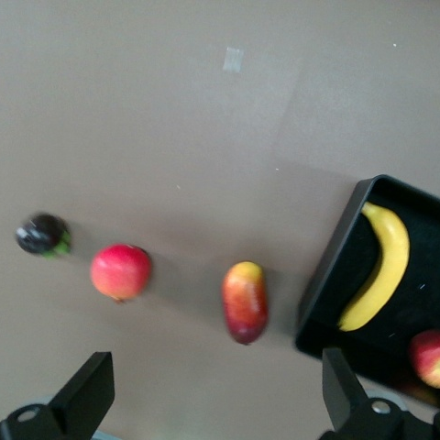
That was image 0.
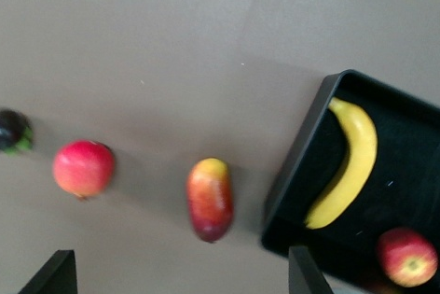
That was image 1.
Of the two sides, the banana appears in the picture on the right.
